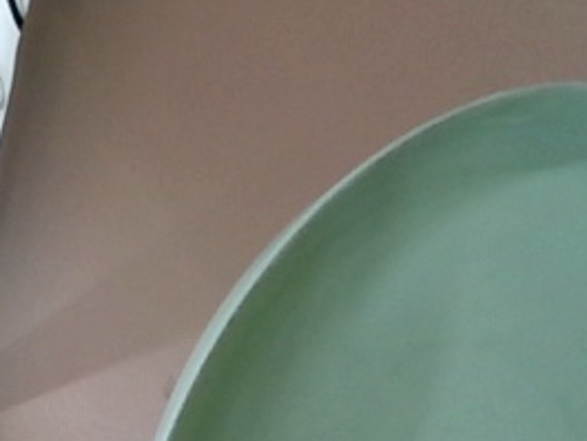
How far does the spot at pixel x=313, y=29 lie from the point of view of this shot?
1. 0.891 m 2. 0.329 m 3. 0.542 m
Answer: 2.
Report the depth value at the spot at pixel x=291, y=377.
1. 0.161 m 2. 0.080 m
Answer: 1.
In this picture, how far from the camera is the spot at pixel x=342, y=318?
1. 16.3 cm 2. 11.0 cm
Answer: 1.
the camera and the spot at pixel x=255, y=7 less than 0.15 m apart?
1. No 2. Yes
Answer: 1.
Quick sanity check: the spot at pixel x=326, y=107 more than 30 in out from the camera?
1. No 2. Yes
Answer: 1.
